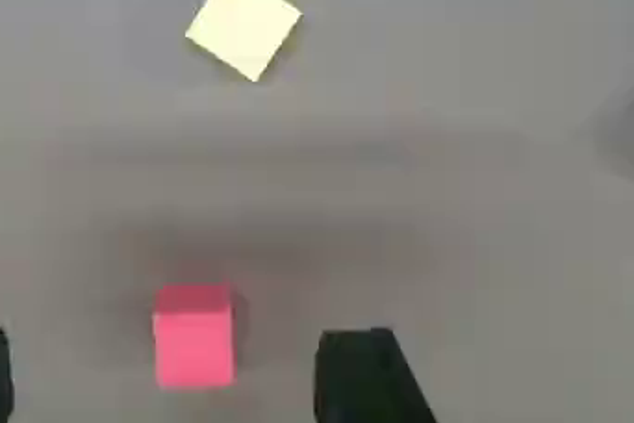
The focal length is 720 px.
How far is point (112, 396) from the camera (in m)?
0.627
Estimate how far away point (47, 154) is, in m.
0.593
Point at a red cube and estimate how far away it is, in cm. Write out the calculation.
Pixel: (193, 336)
Edges: (194, 284), (194, 388)
Apparent size = 388 - 284 = 104 px
True size ≈ 8.1 cm
Depth = focal length * true size / apparent size = 720 * 8.1 / 104 = 56.1 cm
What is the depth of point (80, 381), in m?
0.626
